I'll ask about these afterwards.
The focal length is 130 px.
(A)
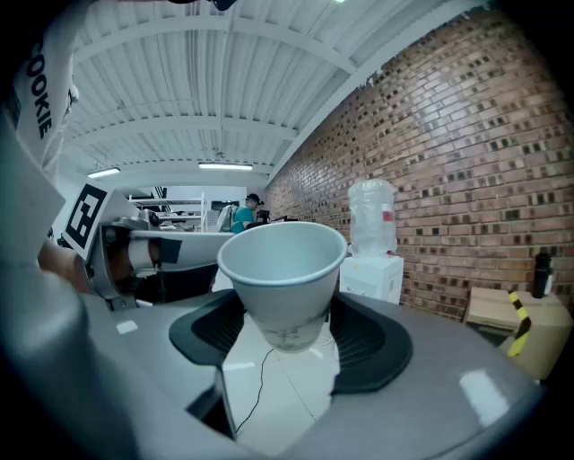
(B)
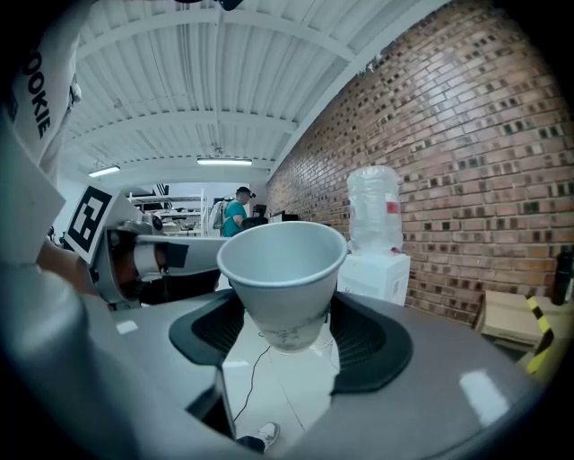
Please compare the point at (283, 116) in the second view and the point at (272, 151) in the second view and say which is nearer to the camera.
point at (283, 116) in the second view
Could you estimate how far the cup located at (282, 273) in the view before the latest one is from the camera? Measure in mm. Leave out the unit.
102
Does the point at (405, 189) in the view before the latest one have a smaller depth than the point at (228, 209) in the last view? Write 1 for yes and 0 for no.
1
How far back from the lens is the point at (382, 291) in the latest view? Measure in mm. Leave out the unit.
453
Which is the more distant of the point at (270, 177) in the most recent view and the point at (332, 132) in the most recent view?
point at (270, 177) in the most recent view
